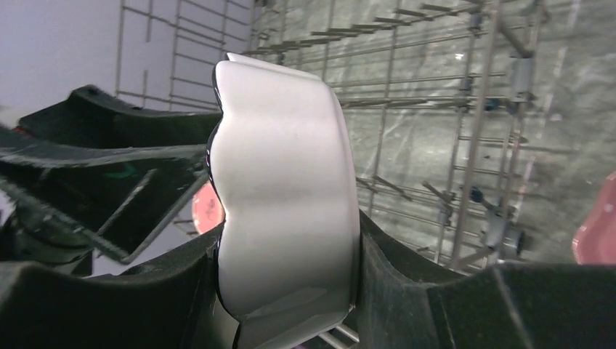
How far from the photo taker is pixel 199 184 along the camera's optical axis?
0.576 ft

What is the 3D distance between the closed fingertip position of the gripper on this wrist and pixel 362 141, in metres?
0.29

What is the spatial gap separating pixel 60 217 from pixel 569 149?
1.217 ft

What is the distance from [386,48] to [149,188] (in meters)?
0.34

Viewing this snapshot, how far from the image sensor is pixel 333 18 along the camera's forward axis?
1.575 feet

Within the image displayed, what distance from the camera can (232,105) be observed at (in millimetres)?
103

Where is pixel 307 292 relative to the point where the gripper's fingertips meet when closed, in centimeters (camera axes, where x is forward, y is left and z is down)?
(-4.5, -0.4, 2.1)

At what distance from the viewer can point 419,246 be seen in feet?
1.18

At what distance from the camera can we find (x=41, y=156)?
16.0 centimetres

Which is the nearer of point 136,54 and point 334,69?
point 334,69

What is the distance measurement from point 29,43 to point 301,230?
1.917ft

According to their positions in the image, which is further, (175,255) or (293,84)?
(293,84)

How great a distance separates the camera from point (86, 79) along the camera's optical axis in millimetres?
509

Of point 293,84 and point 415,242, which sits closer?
point 293,84

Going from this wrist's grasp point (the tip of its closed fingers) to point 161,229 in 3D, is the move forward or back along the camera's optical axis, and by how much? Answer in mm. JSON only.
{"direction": "forward", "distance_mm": 34}

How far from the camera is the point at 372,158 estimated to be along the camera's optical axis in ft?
1.36

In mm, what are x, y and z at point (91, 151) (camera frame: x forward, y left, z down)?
(166, 118, -11)

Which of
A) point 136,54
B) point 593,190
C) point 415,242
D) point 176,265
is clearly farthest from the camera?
point 136,54

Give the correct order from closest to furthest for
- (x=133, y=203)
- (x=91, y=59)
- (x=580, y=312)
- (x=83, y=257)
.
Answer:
(x=580, y=312)
(x=133, y=203)
(x=83, y=257)
(x=91, y=59)

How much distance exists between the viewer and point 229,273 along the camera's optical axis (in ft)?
0.31

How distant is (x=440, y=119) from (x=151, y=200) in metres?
0.30

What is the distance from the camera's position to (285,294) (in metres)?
0.10

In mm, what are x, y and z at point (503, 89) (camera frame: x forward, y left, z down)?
(306, -186, -82)

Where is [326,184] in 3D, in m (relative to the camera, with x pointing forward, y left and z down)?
(0.106, -0.004, 0.004)

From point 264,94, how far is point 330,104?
25 millimetres

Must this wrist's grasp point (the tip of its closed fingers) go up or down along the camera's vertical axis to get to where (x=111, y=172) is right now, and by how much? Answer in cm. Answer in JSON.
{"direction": "up", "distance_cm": 1.9}

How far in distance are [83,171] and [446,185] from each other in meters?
0.32
